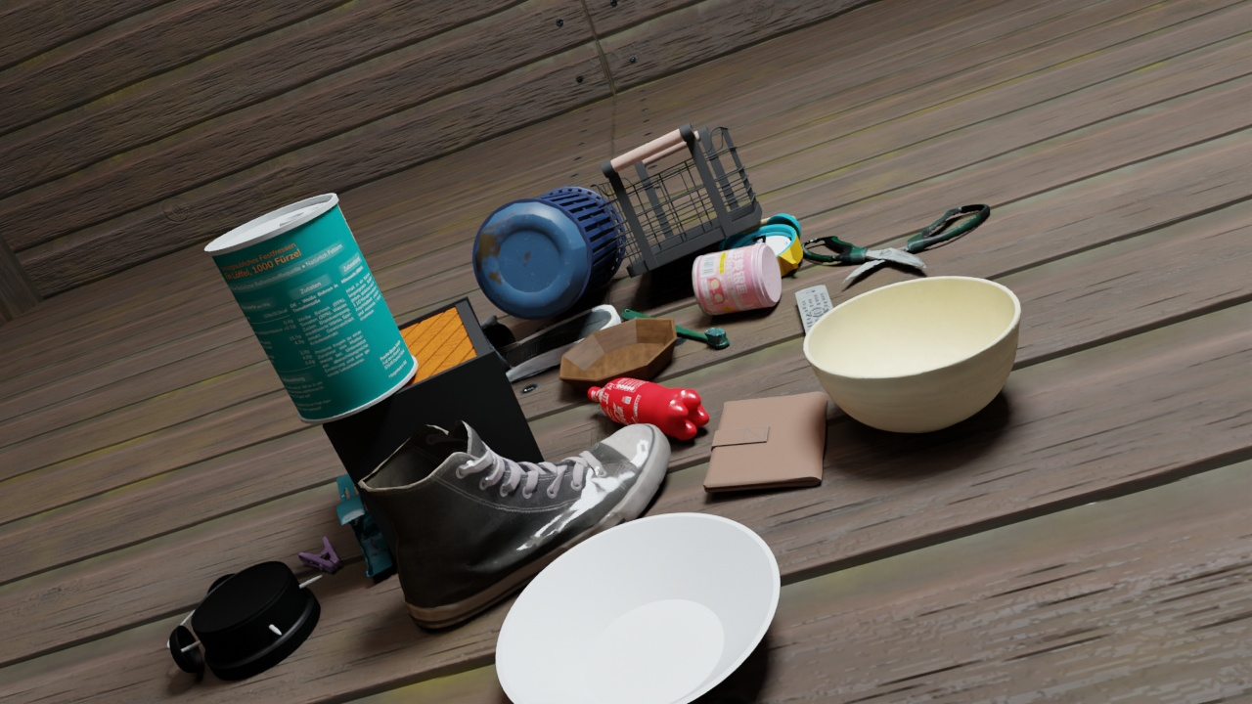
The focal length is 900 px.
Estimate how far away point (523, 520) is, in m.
0.62
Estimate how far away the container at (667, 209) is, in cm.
109.1
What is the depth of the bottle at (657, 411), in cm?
79.1
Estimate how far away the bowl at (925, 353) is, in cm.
65.9
